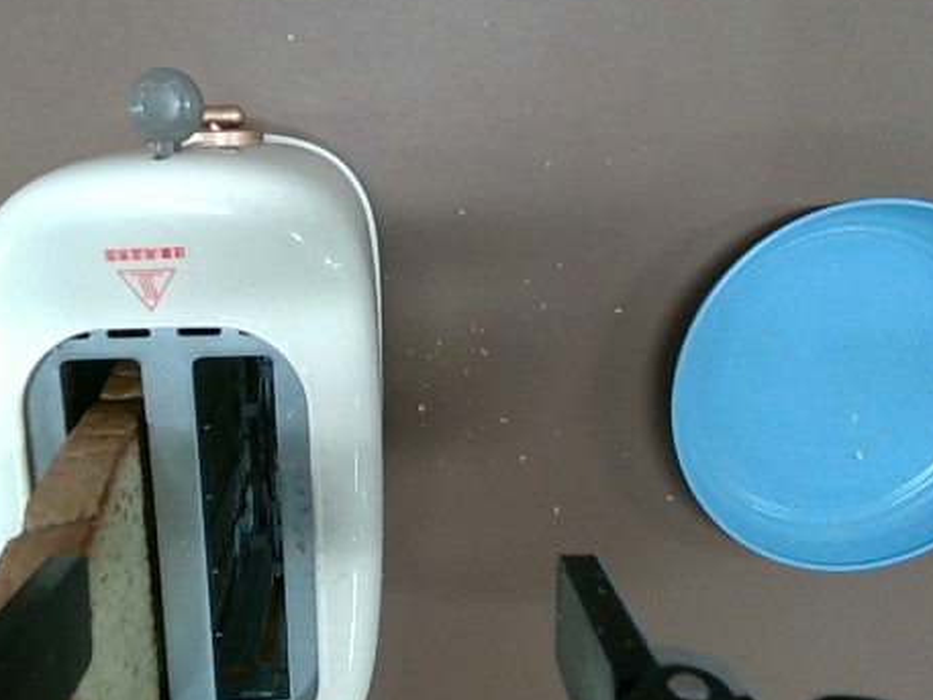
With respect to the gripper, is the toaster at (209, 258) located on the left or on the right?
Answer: left
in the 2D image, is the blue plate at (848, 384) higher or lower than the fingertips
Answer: higher
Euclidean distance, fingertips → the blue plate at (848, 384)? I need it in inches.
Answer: 14.3
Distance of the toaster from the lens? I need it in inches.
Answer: 9.3
